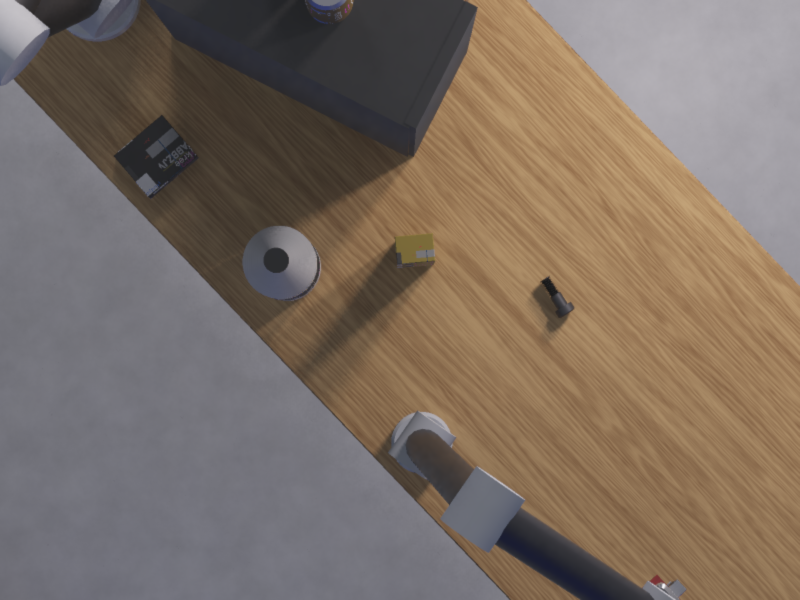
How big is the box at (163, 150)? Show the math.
True size ~ 8.1 cm
Opposite edges: (132, 176), (180, 136)
Size in the image = sqrt((180 - 132)**2 + (176 - 136)**2) = 62 px
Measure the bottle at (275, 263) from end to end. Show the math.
True size ~ 9.5 cm
Opposite edges: (243, 263), (320, 263)
Size in the image = 320 - 243 = 77 px
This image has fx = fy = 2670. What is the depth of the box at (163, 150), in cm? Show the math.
Depth = focal length * true size / size in the image = 2670 * 8.1 / 62 = 348.8 cm
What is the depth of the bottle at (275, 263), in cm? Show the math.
Depth = focal length * true size / size in the image = 2670 * 9.5 / 77 = 329.4 cm
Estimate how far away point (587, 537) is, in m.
3.46
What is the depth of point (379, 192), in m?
3.46
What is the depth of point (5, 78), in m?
3.06
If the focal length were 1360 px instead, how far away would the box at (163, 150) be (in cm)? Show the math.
Depth = focal length * true size / size in the image = 1360 * 8.1 / 62 = 177.7 cm
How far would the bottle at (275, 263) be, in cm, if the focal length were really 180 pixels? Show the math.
Depth = focal length * true size / size in the image = 180 * 9.5 / 77 = 22.2 cm
